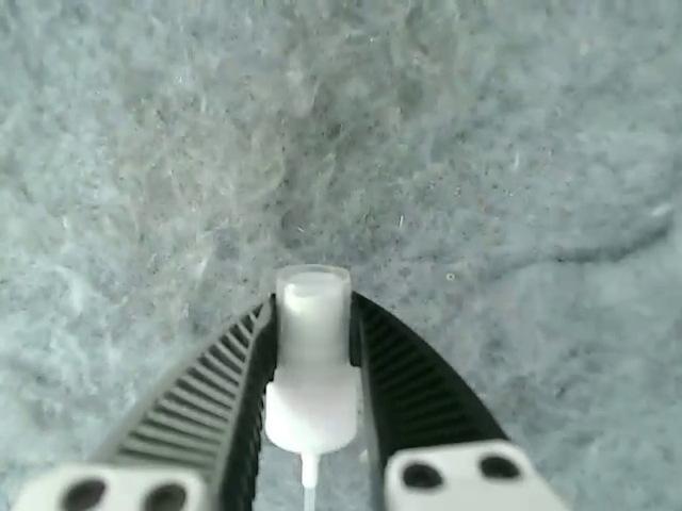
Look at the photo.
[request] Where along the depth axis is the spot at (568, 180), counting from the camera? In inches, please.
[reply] 6 in
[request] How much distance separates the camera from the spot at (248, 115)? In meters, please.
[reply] 0.15 m
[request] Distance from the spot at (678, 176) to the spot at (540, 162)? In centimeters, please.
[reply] 4 cm
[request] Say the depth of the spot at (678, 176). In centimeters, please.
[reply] 15 cm
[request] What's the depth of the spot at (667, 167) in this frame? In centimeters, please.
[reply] 15 cm
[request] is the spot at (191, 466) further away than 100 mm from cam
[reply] No
